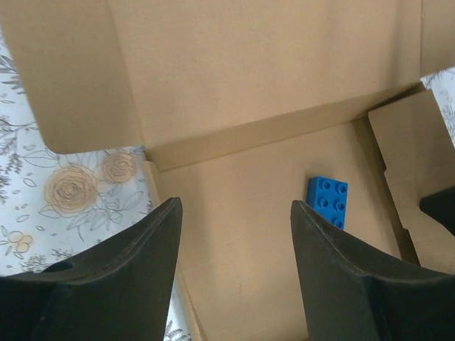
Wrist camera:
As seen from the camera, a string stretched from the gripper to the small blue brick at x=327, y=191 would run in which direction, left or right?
right
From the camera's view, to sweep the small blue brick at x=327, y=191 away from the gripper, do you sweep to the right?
yes
